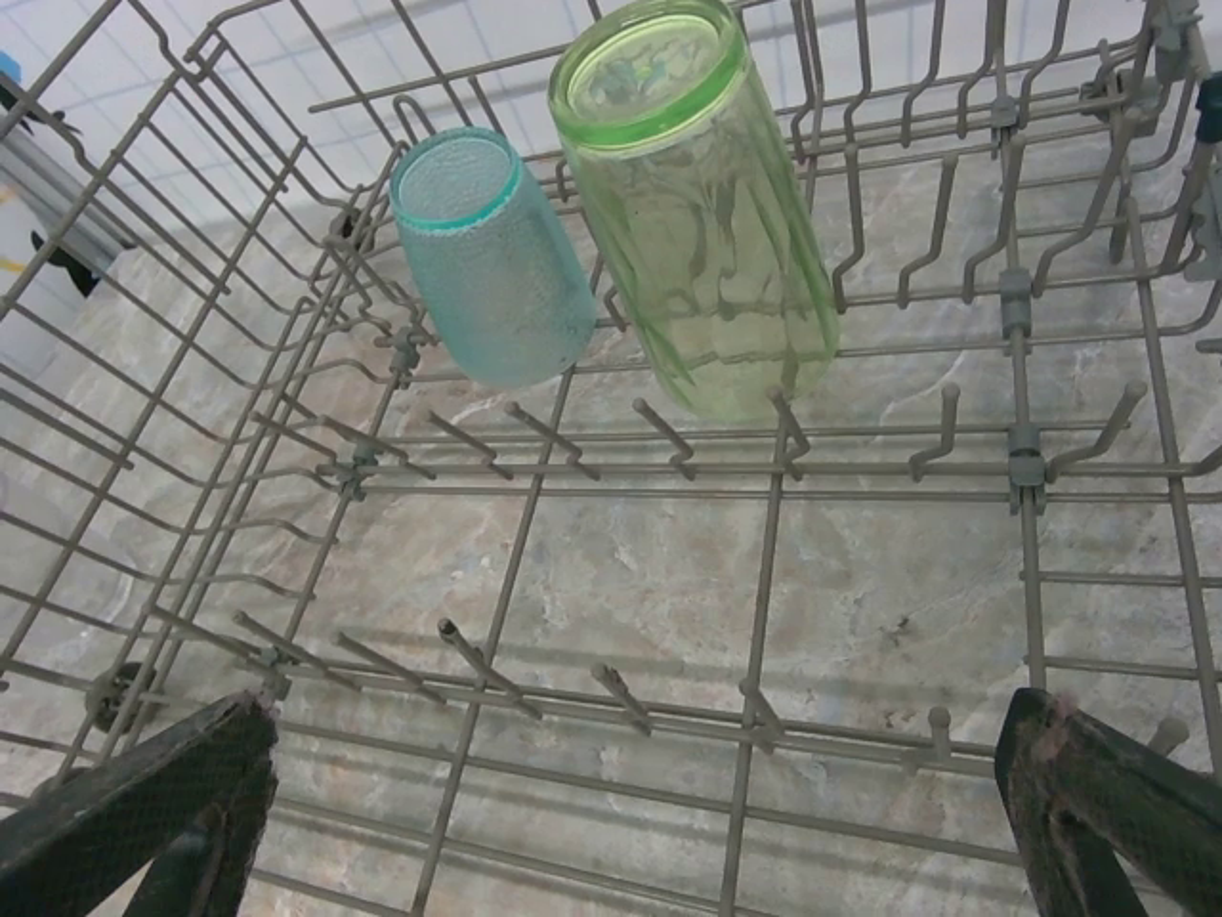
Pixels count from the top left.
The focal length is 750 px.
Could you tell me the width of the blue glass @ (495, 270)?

65 millimeters

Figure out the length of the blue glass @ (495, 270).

114 millimeters

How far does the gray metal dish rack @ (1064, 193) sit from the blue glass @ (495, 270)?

282 millimeters

